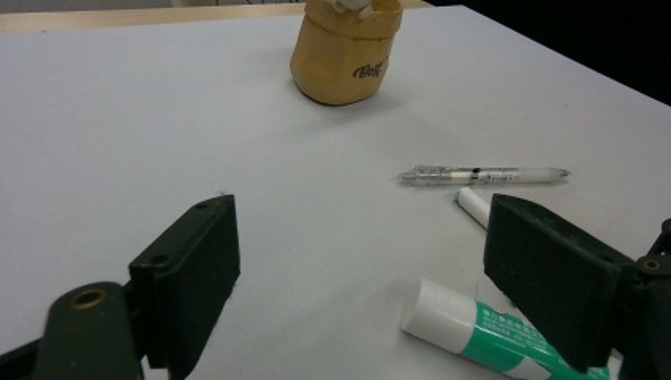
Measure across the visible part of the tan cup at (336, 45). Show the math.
Physical span ≈ 7.5 cm
Edges: (299, 35), (388, 59)
Span in pixels = √((388 − 299)² + (59 − 35)²) = 92 px
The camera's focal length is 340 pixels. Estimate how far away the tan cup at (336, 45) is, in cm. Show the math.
Distance from the camera = focal length × physical span / span in pixels = 340 × 7.5 / 92 = 27.7 cm
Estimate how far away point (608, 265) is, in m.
0.064
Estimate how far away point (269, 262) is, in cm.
17.7
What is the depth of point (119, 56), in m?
0.292
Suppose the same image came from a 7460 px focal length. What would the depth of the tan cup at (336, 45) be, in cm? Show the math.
Distance from the camera = focal length × physical span / span in pixels = 7460 × 7.5 / 92 = 608.2 cm
